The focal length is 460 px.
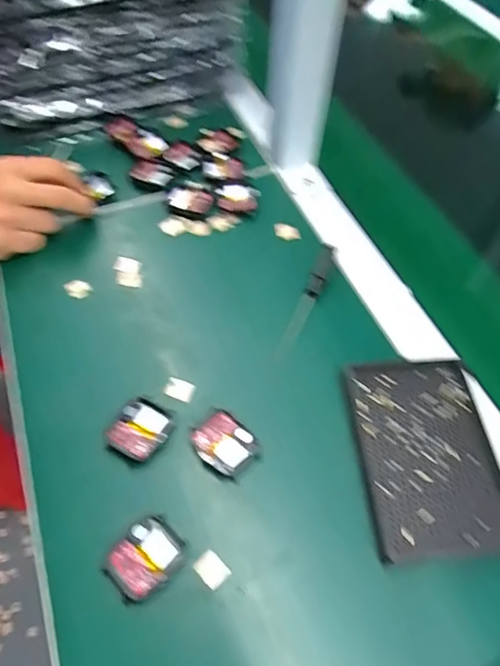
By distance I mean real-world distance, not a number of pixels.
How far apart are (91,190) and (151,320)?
170 millimetres

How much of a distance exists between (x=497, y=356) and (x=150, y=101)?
0.649 m

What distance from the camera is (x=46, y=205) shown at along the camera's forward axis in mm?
422

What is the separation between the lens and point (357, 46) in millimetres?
1328

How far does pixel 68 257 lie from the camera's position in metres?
0.438

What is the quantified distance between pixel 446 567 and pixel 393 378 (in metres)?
0.129

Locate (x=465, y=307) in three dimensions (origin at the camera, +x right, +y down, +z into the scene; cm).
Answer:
(34.6, -4.1, 74.5)

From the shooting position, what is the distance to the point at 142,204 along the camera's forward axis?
0.476m

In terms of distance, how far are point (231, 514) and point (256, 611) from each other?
59mm

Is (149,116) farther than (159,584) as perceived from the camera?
Yes

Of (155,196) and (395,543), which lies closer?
(395,543)

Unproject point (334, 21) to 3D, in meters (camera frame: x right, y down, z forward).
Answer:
(0.071, -0.264, 0.393)

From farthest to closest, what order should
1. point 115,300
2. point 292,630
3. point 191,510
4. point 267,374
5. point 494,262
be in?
point 494,262
point 115,300
point 267,374
point 191,510
point 292,630

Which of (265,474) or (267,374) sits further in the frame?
(267,374)

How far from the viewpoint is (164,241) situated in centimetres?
45.2

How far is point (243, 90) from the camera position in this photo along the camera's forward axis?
558 mm

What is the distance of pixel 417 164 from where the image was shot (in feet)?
5.273

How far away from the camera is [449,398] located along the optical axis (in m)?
0.349

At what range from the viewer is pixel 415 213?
0.649 m

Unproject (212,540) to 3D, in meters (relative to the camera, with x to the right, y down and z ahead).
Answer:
(-0.024, 0.137, 0.306)

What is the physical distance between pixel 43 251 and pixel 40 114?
18.0cm

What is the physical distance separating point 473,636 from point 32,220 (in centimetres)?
45.6

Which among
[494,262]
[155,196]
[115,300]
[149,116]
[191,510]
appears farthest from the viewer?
[494,262]
